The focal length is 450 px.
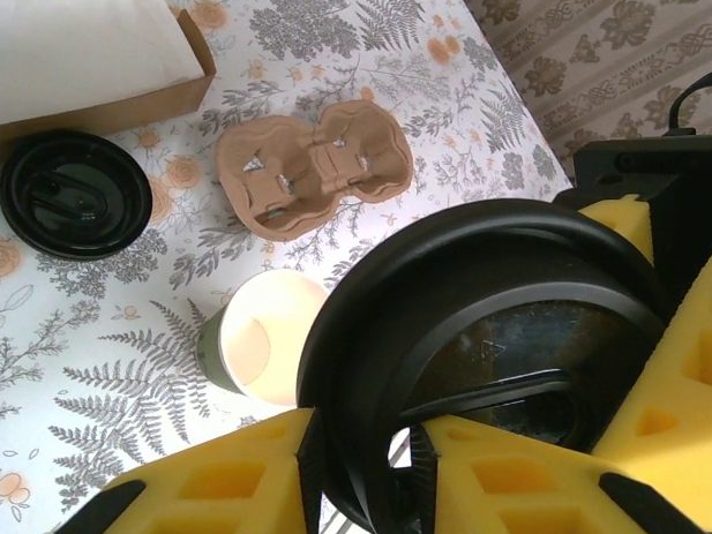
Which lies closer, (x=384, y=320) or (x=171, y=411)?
(x=384, y=320)

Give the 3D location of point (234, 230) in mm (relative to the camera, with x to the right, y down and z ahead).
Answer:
(-108, -33, 401)

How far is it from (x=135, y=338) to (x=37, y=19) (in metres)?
0.23

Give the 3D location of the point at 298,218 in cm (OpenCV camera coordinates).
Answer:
(-5.0, -4.2, 39.4)

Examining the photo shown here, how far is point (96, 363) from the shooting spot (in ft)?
1.05

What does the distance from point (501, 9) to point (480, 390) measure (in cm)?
82.5

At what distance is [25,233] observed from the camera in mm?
288

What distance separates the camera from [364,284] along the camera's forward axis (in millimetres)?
85

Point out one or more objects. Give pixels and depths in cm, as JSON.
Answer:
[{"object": "round black plastic lid", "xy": [487, 322], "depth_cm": 8.4}, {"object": "brown pulp cup carrier", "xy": [314, 166], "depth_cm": 41.5}]

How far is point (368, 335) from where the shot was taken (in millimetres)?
86

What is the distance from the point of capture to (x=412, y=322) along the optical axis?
0.08 meters

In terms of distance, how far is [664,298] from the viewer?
3.89 inches

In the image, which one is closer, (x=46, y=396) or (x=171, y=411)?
(x=46, y=396)

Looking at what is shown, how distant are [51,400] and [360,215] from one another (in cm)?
31.4

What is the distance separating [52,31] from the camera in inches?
12.31

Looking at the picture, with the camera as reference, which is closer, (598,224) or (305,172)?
(598,224)

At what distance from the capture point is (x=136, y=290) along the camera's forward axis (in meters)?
0.35

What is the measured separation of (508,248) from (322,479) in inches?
2.51
